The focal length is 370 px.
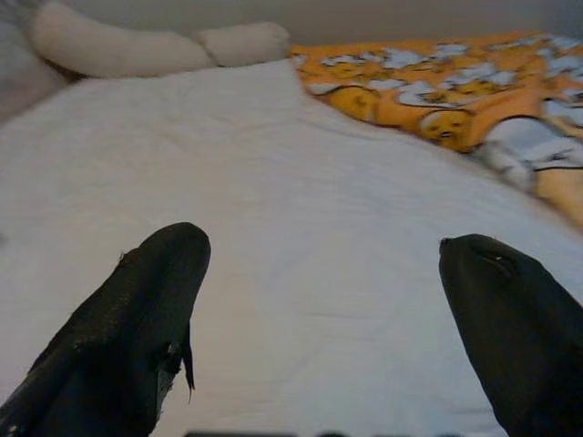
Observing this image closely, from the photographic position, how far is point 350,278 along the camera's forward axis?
38.8 centimetres

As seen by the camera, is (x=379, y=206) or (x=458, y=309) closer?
(x=458, y=309)

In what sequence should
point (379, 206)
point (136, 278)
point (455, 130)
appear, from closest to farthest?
1. point (136, 278)
2. point (379, 206)
3. point (455, 130)

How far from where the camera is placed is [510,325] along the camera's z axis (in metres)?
0.071

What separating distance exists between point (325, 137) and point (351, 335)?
430 mm

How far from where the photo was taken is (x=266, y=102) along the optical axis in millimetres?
864

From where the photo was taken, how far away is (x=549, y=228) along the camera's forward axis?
42.8 cm

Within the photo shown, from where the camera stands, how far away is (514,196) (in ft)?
1.591

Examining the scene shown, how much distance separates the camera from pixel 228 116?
0.806 m

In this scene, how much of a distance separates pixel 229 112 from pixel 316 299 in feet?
1.927

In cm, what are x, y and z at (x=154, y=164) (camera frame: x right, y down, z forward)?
(-23.6, -9.9, 64.0)

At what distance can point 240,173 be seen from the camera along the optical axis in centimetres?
59.3

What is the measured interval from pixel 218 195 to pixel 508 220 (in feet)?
1.253

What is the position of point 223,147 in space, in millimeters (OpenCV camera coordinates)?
(-125, -136, 681)

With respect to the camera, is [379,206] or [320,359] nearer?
[320,359]

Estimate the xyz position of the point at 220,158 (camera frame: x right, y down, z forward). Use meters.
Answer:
(-0.122, -0.108, 0.641)

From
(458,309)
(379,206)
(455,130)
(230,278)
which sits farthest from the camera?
(455,130)

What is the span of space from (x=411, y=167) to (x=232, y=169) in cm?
28.1

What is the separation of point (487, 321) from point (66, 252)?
1.604 feet

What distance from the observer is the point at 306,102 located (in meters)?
0.844

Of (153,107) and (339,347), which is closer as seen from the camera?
(339,347)

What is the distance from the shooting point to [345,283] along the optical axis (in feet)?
1.255

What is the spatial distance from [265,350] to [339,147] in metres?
0.411
